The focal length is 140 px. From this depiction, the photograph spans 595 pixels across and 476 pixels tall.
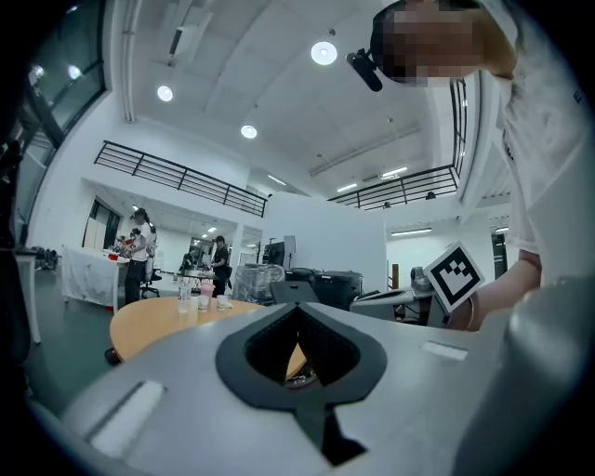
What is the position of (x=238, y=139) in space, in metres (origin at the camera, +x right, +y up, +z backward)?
(-2.272, 3.688, -4.545)

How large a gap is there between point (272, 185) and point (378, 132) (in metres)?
5.431

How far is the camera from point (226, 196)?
436.7 centimetres

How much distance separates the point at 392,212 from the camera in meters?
3.849

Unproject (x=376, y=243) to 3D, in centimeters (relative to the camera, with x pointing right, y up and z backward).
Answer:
(131.6, -12.2, -215.0)

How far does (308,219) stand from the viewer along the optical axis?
3402 millimetres

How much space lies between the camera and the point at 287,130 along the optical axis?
4691mm

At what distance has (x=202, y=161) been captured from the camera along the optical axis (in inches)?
152.08

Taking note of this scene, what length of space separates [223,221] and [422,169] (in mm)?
9242

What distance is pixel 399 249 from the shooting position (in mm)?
3960

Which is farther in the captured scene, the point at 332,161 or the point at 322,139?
the point at 332,161

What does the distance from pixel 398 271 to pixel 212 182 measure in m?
6.000

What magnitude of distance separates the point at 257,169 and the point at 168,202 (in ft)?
12.401

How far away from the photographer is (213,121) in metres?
3.761

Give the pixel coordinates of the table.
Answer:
(158, 321)

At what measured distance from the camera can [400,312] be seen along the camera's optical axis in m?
0.160

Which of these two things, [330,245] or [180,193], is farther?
[180,193]

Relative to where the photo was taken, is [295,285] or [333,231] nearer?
[295,285]
